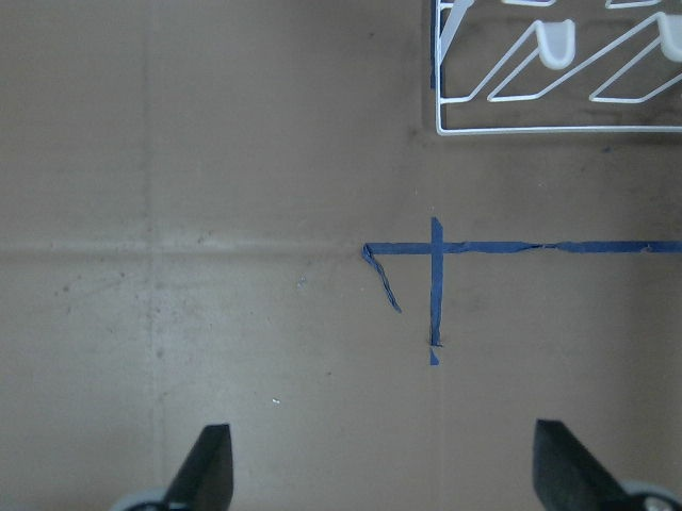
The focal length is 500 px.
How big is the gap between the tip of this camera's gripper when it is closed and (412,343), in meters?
0.278

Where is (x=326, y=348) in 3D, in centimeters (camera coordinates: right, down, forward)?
(-1.5, 8.2, 43.6)

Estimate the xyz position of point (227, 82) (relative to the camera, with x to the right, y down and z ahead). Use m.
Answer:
(-0.101, -0.150, 0.430)

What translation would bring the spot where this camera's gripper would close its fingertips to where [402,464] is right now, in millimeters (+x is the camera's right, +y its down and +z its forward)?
(40, 127, 277)

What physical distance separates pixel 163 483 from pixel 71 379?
125 mm

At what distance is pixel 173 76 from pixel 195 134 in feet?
0.179

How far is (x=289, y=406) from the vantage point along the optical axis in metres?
0.439

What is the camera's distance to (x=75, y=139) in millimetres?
437

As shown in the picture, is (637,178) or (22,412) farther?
(22,412)

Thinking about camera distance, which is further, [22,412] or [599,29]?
[22,412]

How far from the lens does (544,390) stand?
0.430m

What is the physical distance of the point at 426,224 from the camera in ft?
1.406

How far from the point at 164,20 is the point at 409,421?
1.346 ft

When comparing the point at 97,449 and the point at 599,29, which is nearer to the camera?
the point at 599,29

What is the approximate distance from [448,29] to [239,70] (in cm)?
17.8

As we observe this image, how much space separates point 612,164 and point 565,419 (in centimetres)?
22.4

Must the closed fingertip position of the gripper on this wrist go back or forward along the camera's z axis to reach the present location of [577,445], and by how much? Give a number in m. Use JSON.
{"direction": "back", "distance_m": 0.033}

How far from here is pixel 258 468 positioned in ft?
1.450

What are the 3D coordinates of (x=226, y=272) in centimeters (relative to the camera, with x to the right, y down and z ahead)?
(-10.3, 1.5, 43.7)

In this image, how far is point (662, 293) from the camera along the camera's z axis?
16.67 inches

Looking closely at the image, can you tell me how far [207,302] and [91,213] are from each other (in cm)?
13.0

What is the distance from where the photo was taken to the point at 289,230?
43.3cm

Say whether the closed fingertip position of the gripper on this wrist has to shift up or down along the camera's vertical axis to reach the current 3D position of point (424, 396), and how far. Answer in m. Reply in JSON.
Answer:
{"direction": "down", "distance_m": 0.066}

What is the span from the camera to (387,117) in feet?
1.399

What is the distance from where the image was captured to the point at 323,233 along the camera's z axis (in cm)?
43.2
